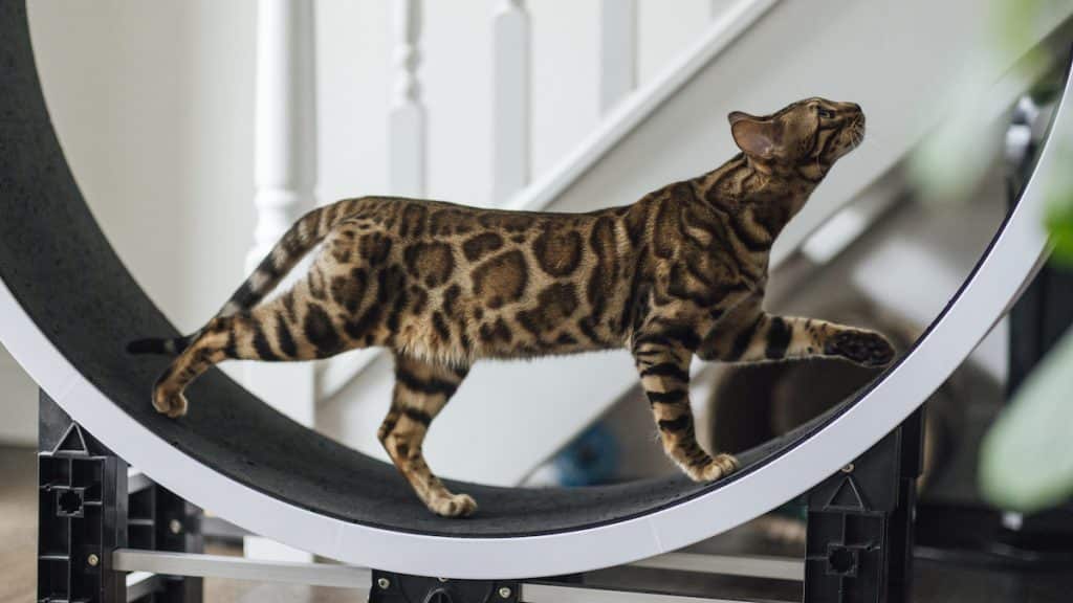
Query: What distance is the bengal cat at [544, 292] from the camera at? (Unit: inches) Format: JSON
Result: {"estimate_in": 75.4}
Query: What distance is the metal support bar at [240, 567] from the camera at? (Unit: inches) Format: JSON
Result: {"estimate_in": 76.0}
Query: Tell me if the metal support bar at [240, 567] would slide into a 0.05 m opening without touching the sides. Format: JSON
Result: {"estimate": true}
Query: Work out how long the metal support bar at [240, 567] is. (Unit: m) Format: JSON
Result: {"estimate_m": 0.288}
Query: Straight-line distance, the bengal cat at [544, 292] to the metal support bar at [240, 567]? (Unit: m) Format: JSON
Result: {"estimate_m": 0.455}
